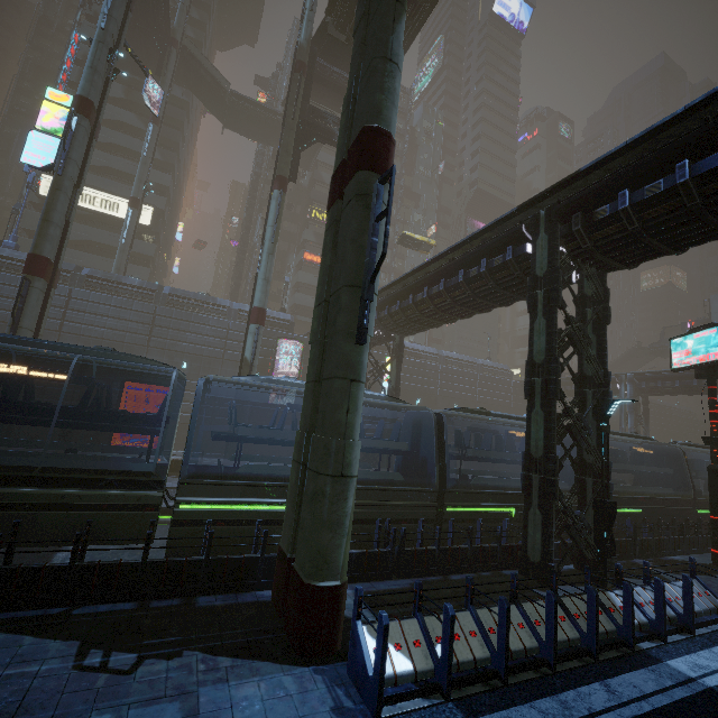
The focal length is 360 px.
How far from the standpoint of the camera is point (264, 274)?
2220 centimetres

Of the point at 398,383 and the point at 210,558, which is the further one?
the point at 398,383

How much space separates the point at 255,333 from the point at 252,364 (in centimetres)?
187

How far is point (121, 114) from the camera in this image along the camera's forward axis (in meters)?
41.8

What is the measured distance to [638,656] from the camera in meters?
7.27

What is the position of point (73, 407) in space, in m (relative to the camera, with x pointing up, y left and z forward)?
(-1.17, 6.85, 8.62)

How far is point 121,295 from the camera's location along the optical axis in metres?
30.1

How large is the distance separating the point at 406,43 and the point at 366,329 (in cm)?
2749

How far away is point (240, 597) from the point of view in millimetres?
7777

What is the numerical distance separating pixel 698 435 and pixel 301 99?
85521mm

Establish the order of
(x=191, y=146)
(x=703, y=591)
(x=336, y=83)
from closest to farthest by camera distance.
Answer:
(x=703, y=591), (x=336, y=83), (x=191, y=146)

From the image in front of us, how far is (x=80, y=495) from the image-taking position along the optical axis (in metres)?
8.07

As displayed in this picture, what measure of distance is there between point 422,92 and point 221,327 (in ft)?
241

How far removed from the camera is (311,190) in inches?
1929

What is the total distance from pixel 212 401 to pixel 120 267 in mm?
14659

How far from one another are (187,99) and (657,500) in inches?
2375

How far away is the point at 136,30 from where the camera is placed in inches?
1467

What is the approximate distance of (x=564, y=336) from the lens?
12.9 m

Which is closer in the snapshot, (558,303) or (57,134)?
(558,303)

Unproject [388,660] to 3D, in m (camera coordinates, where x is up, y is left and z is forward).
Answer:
(-4.68, -0.46, 5.58)

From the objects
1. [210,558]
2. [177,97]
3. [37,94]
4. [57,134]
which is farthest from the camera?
[37,94]

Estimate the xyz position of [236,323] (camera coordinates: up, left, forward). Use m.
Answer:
(3.29, 11.42, 33.38)

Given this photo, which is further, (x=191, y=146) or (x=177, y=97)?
(x=191, y=146)
